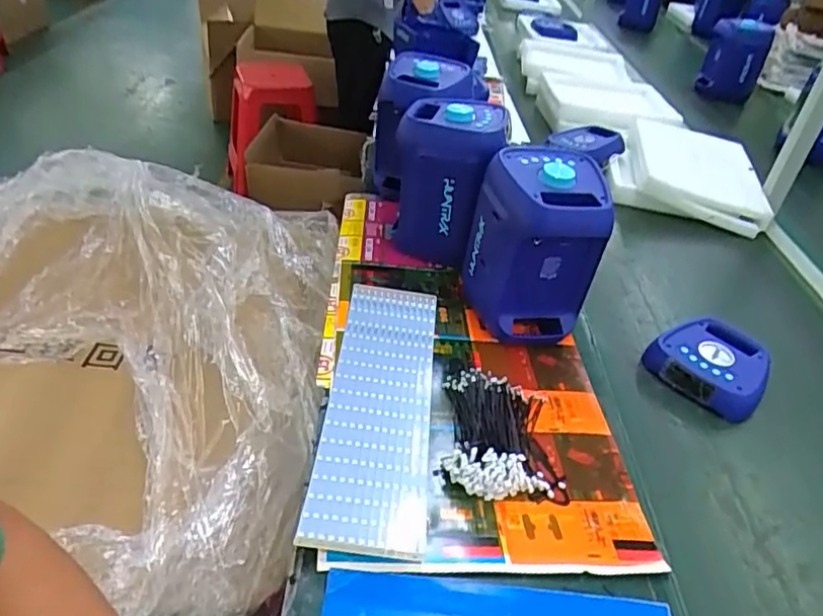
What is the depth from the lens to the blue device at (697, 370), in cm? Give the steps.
Edges: (653, 339), (760, 402)
Physical size across the line of sight ≈ 18.6 cm
Apparent size = √((760 - 653)² + (402 - 339)²) = 124 px
Focal length ≈ 610 px
Distance from the camera = focal length × physical size / apparent size = 610 × 18.6 / 124 = 91.5 cm
